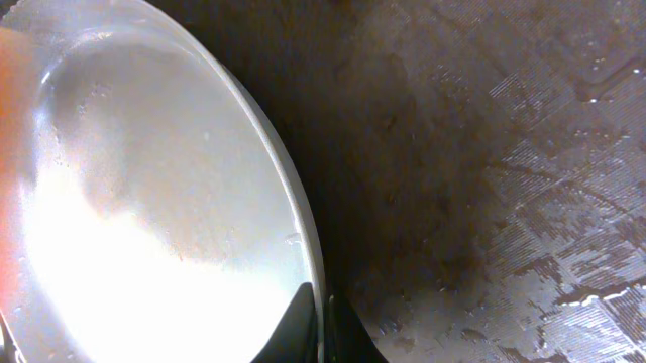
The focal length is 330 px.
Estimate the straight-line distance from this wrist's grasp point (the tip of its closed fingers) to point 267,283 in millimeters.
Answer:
22

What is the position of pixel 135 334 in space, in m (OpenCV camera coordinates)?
(-0.083, 0.069, 0.146)

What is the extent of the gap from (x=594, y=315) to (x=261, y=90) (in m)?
0.103

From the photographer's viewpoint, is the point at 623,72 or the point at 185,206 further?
the point at 185,206

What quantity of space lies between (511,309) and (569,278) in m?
0.015

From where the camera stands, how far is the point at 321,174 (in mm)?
98

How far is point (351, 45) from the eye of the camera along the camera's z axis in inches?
3.46

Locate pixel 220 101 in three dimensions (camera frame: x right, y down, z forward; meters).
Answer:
(-0.032, -0.025, 0.105)

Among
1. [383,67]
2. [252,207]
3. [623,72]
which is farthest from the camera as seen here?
[252,207]

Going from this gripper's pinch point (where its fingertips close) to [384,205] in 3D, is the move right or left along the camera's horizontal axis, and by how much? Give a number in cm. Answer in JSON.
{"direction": "right", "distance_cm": 1.8}

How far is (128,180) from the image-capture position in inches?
5.23

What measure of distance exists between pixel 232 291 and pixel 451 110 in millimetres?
92

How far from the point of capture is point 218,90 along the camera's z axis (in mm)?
105

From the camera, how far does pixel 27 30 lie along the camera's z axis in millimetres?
137

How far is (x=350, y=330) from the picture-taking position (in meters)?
0.066

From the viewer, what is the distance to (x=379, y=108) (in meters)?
0.087

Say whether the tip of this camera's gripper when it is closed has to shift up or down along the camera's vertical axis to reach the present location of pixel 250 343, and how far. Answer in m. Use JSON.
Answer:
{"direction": "down", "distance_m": 0.023}

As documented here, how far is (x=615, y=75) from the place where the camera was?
0.215 ft

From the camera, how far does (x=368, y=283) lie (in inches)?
3.79

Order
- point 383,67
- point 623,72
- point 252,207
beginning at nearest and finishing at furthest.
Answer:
1. point 623,72
2. point 383,67
3. point 252,207

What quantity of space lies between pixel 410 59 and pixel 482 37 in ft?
0.055

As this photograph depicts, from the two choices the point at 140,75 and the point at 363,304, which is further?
the point at 140,75

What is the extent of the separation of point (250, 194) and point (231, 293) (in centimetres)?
3.8

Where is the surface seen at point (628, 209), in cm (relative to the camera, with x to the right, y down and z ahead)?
(6.4, 0.6, 6.8)

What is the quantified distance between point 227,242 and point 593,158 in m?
0.104

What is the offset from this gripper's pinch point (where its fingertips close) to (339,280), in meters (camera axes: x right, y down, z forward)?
(0.006, -0.004, 0.006)

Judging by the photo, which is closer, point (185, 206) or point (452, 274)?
point (452, 274)
